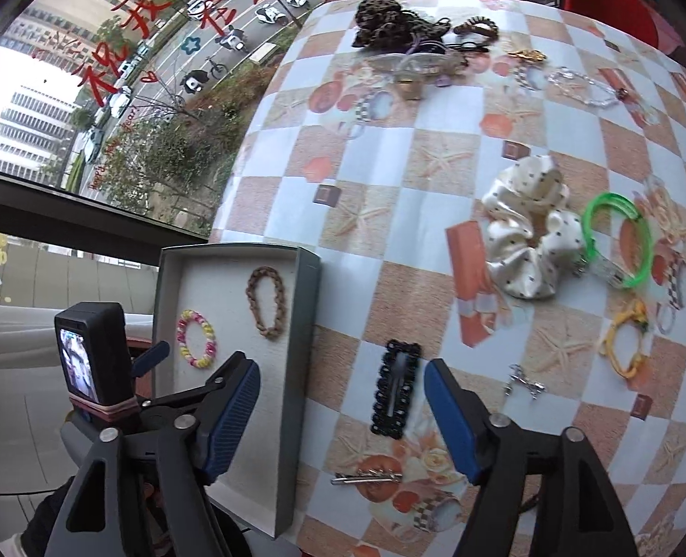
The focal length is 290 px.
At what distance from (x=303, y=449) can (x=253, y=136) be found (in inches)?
14.16

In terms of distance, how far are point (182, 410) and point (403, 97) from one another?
0.333 meters

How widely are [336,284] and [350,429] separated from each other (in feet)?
0.412

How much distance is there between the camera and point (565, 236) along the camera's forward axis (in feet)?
0.459

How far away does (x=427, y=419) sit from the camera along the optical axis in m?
0.193

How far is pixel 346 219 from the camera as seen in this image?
247mm

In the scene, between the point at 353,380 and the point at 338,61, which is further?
the point at 338,61

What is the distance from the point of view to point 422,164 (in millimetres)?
227

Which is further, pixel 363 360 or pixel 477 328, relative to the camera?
pixel 363 360

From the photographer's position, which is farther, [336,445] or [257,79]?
[257,79]

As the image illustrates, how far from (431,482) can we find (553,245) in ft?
0.661

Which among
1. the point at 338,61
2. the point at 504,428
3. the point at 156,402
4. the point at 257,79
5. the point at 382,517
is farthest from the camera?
the point at 257,79

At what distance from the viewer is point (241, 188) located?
305mm

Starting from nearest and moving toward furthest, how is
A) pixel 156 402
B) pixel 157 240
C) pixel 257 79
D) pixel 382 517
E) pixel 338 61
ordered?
pixel 156 402 → pixel 382 517 → pixel 338 61 → pixel 157 240 → pixel 257 79

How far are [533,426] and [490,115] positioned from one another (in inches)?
10.52

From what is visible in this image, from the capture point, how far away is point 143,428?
128 mm

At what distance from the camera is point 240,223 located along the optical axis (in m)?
0.295

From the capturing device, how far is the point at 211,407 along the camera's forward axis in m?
0.080

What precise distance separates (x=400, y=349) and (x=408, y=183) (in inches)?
5.40

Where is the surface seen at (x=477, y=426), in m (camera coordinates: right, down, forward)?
(0.041, 0.044, 0.070)

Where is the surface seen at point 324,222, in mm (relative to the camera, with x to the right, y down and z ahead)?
(-17, -51, 254)

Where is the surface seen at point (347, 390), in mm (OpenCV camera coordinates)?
(4, 93, 223)

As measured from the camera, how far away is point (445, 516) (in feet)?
0.548
